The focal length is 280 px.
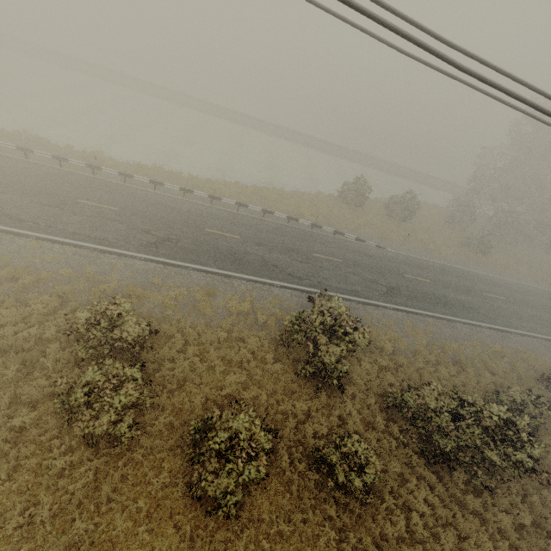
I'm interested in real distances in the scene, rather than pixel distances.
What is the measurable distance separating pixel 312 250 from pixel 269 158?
68.2 ft

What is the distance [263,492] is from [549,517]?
11162mm

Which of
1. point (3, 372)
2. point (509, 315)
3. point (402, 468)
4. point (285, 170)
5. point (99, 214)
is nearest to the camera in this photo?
point (3, 372)

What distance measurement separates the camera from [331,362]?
33.1ft

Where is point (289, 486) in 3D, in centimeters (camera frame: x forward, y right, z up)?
(889, 46, -682)

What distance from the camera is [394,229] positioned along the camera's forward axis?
27.5 m

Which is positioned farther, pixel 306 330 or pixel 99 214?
pixel 99 214

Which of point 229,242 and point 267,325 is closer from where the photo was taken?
point 267,325

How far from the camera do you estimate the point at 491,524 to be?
967cm

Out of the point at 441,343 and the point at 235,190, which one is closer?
the point at 441,343

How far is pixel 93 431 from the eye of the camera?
282 inches

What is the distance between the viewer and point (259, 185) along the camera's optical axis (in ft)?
89.1

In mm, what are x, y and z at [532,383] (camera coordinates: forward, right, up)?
(15711, 14655, -6162)

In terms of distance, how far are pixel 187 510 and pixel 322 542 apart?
393 cm

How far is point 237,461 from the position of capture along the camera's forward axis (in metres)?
6.86

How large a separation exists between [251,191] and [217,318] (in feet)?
49.3

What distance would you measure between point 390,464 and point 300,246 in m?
13.2

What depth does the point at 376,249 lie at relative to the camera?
22859 mm

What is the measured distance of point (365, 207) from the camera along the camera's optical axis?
29719mm

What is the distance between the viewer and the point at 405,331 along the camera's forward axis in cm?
1617

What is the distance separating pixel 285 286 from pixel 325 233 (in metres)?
8.38

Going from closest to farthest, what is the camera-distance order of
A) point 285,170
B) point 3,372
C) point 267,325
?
point 3,372, point 267,325, point 285,170
